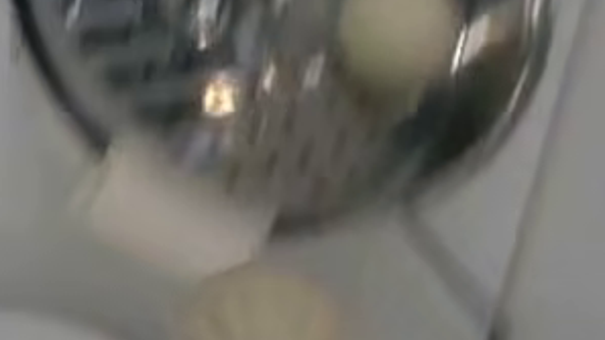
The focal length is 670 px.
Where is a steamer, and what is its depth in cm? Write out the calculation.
Position in the image: (163, 17)
Edge pixels: (27, 43), (546, 43)
Size in the image = 546 - 27 = 519 px
Actual size ≈ 28.2 cm
Depth = focal length * actual size / size in the image = 670 * 28.2 / 519 = 36.4 cm
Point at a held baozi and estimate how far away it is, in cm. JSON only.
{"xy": [257, 338], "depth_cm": 24.0}
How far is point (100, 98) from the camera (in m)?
0.355
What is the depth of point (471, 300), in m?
0.604
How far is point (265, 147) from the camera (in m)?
0.390
